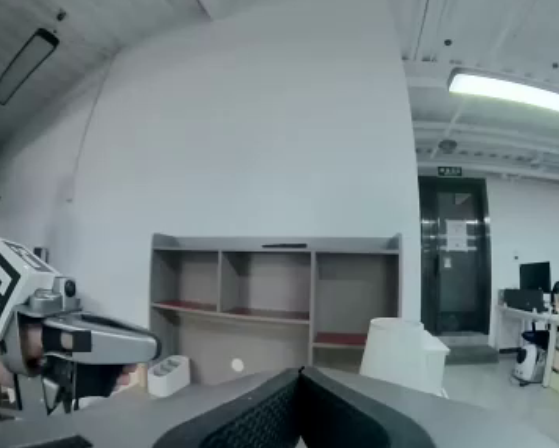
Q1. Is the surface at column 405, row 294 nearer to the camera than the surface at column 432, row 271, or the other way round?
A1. the surface at column 405, row 294

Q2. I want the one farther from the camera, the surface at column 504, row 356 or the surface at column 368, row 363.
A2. the surface at column 504, row 356

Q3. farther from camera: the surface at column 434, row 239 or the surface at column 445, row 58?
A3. the surface at column 434, row 239

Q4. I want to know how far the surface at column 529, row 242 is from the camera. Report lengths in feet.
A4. 8.6 ft

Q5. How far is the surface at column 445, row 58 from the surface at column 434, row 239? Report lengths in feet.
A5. 8.3 ft

